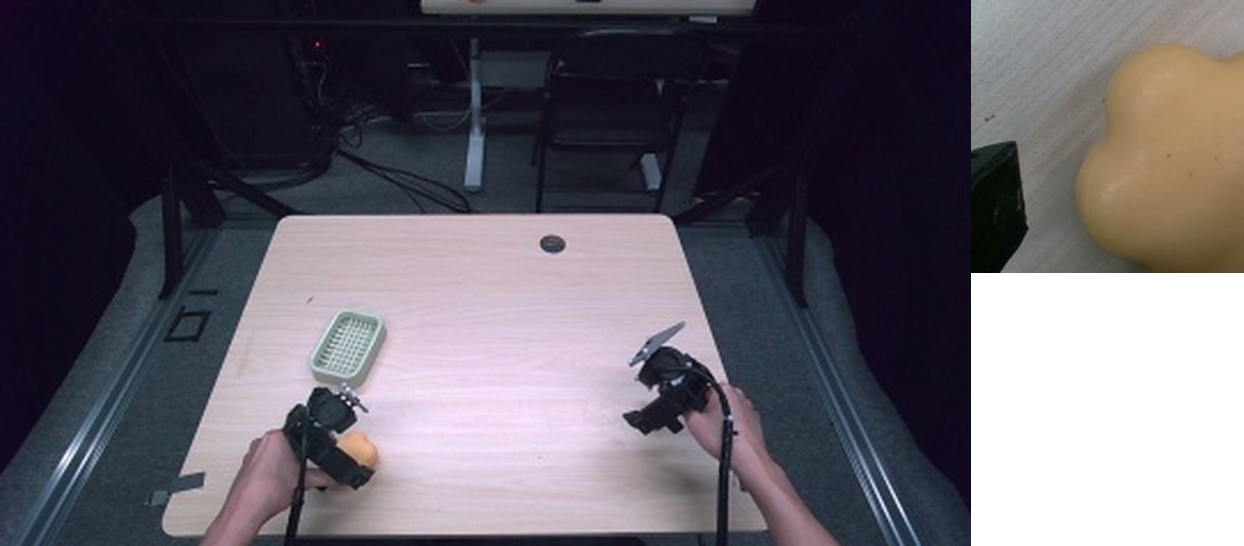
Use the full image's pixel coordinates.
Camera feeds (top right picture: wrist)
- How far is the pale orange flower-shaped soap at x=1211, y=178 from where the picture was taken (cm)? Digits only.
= 7.6
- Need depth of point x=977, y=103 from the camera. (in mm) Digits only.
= 118
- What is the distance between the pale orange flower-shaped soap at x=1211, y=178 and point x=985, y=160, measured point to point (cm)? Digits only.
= 4.9
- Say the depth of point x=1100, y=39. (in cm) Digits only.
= 11.2
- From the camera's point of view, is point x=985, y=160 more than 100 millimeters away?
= Nope.
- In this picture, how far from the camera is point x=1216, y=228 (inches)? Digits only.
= 3.0
